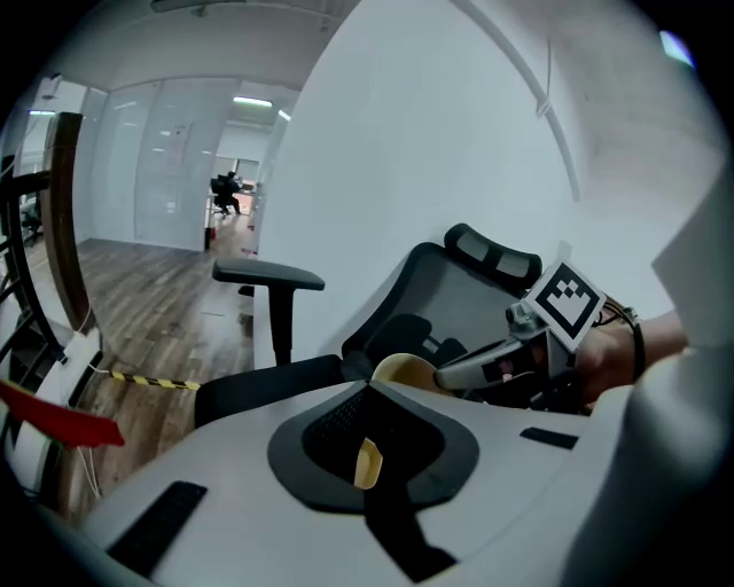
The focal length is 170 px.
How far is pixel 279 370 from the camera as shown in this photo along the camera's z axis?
43.2 centimetres

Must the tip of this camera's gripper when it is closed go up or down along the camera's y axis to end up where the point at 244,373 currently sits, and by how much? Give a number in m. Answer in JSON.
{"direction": "down", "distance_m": 0.146}

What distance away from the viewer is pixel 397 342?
54.5cm

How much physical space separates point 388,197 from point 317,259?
0.32 m

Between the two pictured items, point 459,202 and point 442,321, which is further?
point 459,202

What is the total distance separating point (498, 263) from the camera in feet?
1.80

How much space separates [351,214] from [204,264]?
2.21 meters

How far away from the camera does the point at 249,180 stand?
374.5 centimetres

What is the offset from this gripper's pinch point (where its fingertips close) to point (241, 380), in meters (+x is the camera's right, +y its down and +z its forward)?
(-0.313, 0.156, 0.241)

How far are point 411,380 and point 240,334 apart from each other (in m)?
1.33

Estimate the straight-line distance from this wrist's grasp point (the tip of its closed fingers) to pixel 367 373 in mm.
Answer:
428

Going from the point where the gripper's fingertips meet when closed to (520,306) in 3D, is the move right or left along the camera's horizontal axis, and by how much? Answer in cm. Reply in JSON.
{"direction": "right", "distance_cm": 18.1}

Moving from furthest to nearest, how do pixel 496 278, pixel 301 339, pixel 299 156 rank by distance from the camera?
pixel 301 339 > pixel 496 278 > pixel 299 156

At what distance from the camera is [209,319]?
1.07 meters

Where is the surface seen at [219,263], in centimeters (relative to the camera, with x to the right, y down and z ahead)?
(-25.7, -5.8, 25.3)

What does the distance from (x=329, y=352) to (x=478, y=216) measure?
0.97 metres

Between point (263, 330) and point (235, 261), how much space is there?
1.443 ft

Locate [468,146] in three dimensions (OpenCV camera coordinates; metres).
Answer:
(0.411, -0.594, 0.500)

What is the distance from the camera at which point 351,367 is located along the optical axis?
20.08 inches

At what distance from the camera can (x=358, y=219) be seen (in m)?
0.55

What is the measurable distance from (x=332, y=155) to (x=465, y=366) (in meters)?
0.58

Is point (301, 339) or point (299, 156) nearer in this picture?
point (299, 156)

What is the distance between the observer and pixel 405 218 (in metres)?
0.59

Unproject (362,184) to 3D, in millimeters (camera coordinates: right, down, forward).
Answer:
(-6, -351, 490)

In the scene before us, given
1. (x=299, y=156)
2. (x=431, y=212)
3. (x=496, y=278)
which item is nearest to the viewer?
(x=299, y=156)

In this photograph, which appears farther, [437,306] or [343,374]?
[437,306]

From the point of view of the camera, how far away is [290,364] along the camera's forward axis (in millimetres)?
472
